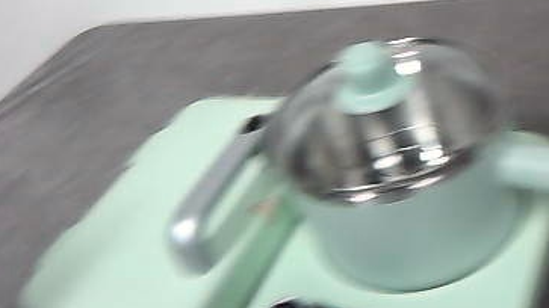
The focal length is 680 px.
The real-world width of the lid at (397, 113) is close to 14.0 centimeters.
Along the camera's viewing axis, the lid at (397, 113) is 43.4 centimeters out.
